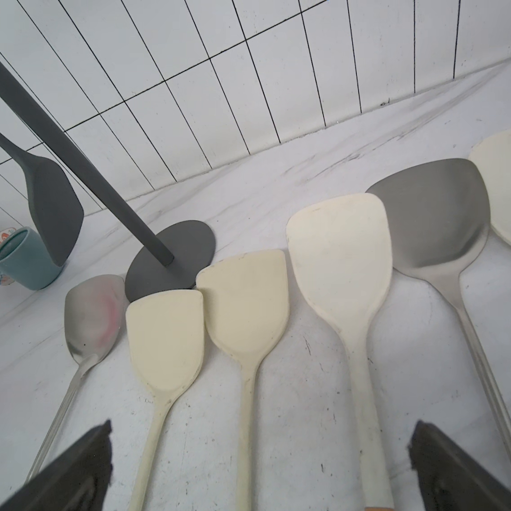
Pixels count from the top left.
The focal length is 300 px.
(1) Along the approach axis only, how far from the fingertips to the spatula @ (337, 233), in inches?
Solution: 7.9 in
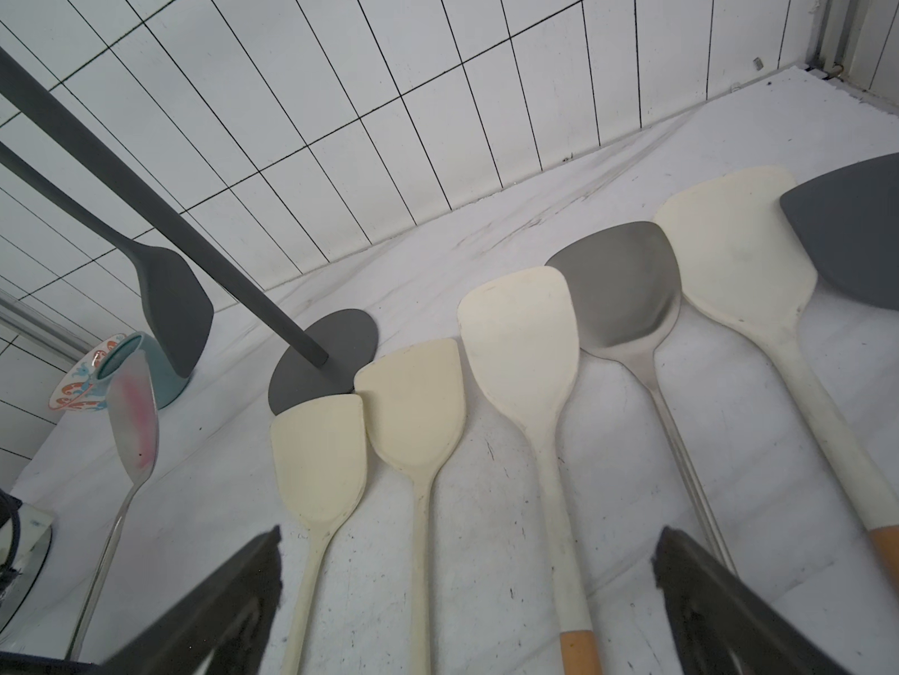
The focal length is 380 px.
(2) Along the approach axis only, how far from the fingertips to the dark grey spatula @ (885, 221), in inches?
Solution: 6.8 in
